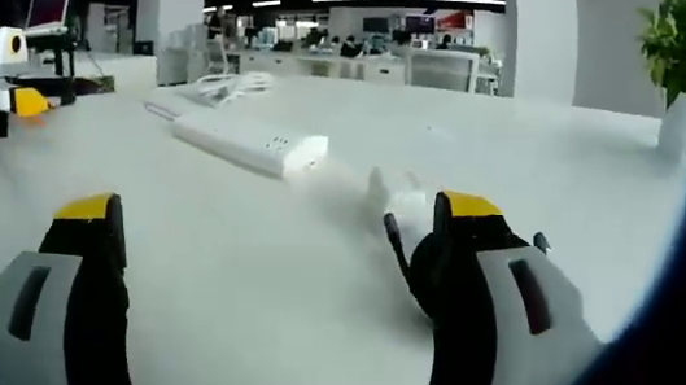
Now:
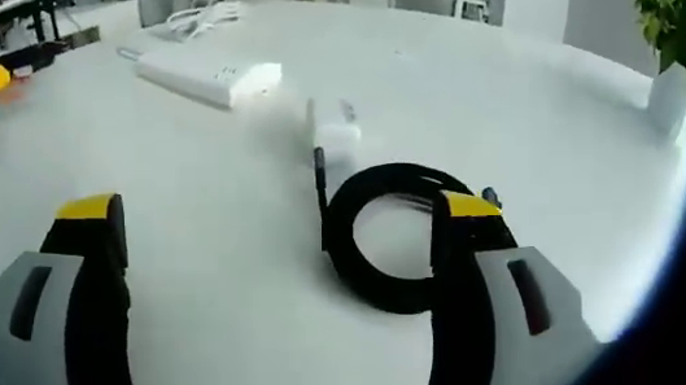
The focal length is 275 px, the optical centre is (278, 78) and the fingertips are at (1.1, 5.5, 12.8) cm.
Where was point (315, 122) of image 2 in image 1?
[387, 191]
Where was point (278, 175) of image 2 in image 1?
[343, 243]
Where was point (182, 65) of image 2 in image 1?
[224, 130]
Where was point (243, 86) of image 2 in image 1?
[294, 157]
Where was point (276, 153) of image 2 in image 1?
[338, 223]
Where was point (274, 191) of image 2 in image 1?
[339, 257]
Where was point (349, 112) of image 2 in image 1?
[413, 180]
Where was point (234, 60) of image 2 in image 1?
[280, 130]
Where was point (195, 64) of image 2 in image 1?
[238, 130]
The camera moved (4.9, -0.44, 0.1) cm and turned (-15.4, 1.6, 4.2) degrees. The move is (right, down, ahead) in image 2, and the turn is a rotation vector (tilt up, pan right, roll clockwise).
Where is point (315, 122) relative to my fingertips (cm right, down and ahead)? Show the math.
Same point in image 1: (387, 191)
Lens distortion: too large to triangulate
Estimated depth ≈ 18.1 cm
Right of the camera = (x − centre x) × depth / focal length = (315 − 278) × 18.1 / 275 = 2.4 cm
Down from the camera = (y − centre y) × depth / focal length = (122 − 78) × 18.1 / 275 = 2.9 cm
Offset = (right, down, depth) − fingertips = (2.4, 2.9, 18.1) − (1.1, 5.5, 12.8) = (1.3, -2.6, 5.3) cm
Between the fingers? no
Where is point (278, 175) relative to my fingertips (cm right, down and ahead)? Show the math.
Same point in image 1: (343, 243)
Lens distortion: too large to triangulate
Estimated depth ≈ 18.5 cm
Right of the camera ≈ 0.0 cm
Down from the camera ≈ 6.9 cm
Offset = (right, down, depth) − fingertips = (0.0, 6.9, 18.5) − (1.1, 5.5, 12.8) = (-1.1, 1.4, 5.7) cm
Between the fingers? no
